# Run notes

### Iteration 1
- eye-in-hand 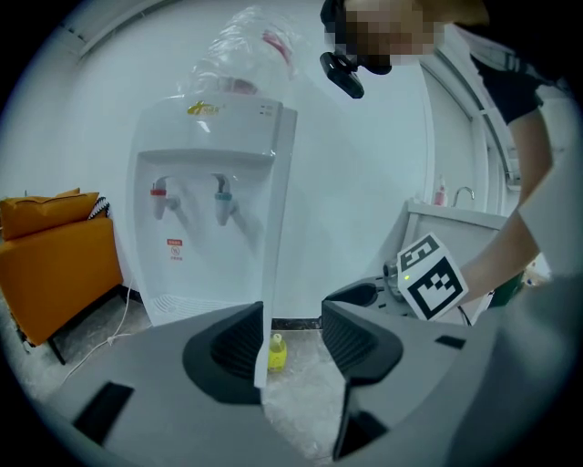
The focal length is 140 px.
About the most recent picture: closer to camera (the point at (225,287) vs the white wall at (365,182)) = The point at (225,287)
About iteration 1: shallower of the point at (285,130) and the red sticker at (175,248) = The point at (285,130)

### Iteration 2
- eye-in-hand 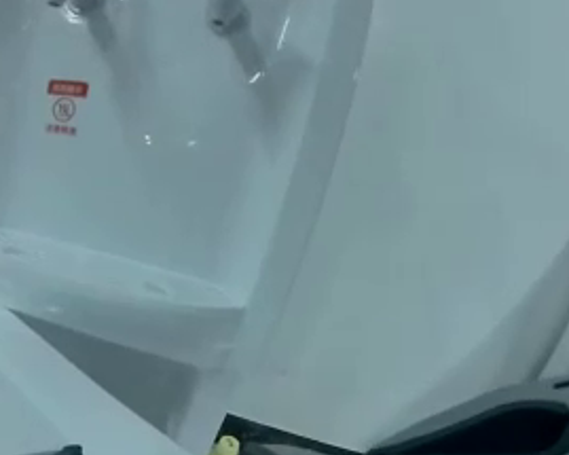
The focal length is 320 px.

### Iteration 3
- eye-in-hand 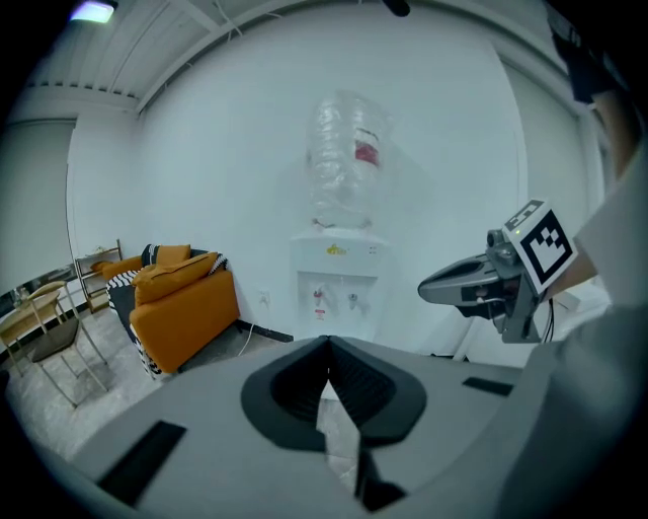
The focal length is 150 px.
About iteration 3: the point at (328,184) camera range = 420 millimeters
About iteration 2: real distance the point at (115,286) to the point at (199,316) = 60 millimeters
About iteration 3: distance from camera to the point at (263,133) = 681 millimeters
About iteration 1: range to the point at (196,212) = 214 millimeters
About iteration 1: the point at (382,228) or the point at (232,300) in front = The point at (232,300)
